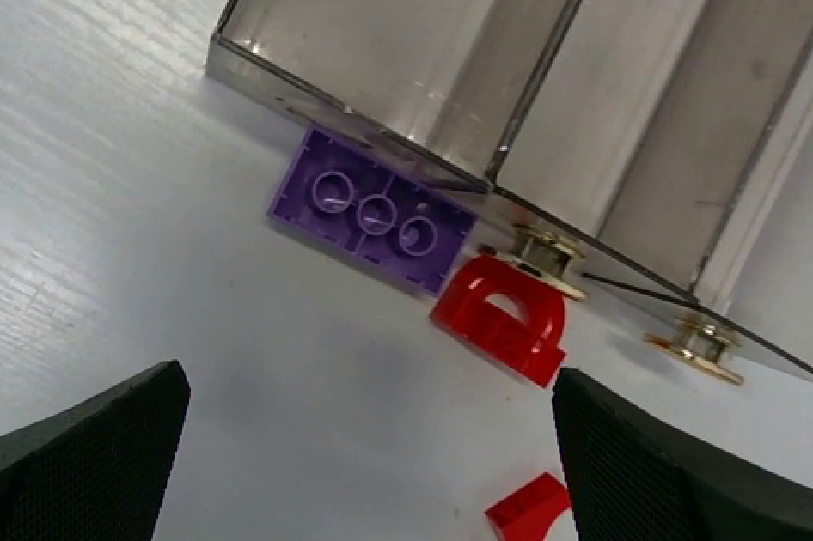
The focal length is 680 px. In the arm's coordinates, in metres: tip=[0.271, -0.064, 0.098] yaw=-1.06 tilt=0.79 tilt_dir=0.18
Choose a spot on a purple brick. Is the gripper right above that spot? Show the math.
Purple brick: at (370, 212)
Where the gripper would land: (294, 312)
Error right in the image ≈ 0.022 m
Error up in the image ≈ 0.035 m
Image right, in the arm's axes = (cos(yaw), sin(yaw)) = (cos(-1.06), sin(-1.06)) = (0.489, -0.872)
Image up, in the arm's axes = (-sin(yaw), cos(yaw)) = (0.872, 0.489)
Move = error right × image right + error up × image up = 0.022 × (0.489, -0.872) + 0.035 × (0.872, 0.489) = (0.041, -0.002) m
New position = tip + move = (0.271, -0.064) + (0.041, -0.002) = (0.312, -0.066) m
Distance to move = √(0.041² + (-0.002)²) = 0.041 m
Lined up (within 0.02 m)? 0.041 ≥ 0.02, so no
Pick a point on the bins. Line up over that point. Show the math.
Bins: at (568, 36)
Where the gripper would land: (294, 312)
Error right in the image ≈ 0.100 m
Error up in the image ≈ 0.099 m
Image right, in the arm's axes = (cos(yaw), sin(yaw)) = (cos(-1.06), sin(-1.06)) = (0.489, -0.872)
Image up, in the arm's axes = (-sin(yaw), cos(yaw)) = (0.872, 0.489)
Move = error right × image right + error up × image up = 0.100 × (0.489, -0.872) + 0.099 × (0.872, 0.489) = (0.135, -0.039) m
New position = tip + move = (0.271, -0.064) + (0.135, -0.039) = (0.406, -0.103) m
Distance to move = √(0.135² + (-0.039)²) = 0.141 m
Lined up to begin with (within 0.02 m)? 0.141 ≥ 0.02, so no
